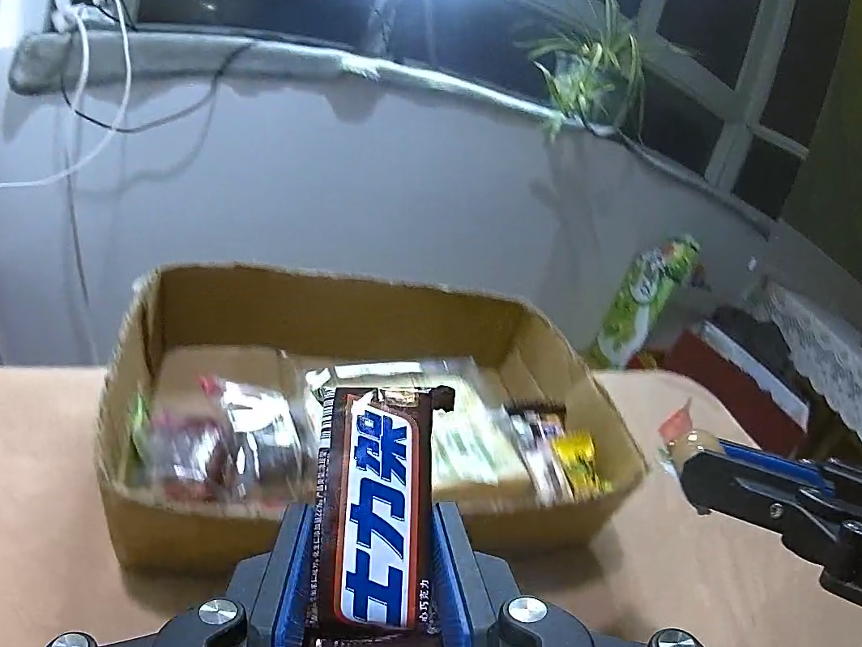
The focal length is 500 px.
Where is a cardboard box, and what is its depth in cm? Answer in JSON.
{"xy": [240, 323], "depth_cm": 30.3}
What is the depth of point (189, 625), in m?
0.07
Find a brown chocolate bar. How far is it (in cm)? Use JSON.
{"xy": [370, 615], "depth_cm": 9.6}
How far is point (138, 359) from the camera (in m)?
0.24
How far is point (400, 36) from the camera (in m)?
0.59
